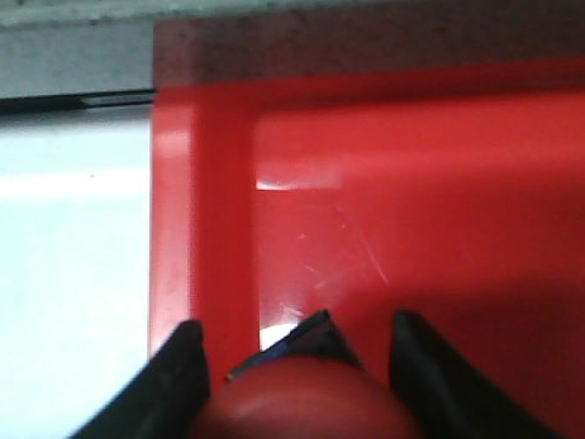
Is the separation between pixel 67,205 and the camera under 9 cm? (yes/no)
no
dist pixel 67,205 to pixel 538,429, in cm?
17.6 cm
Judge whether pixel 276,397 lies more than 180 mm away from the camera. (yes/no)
no
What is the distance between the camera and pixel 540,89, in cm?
19.3 cm
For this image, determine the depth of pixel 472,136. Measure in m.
0.198 m
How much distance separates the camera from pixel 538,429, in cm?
7.7 cm
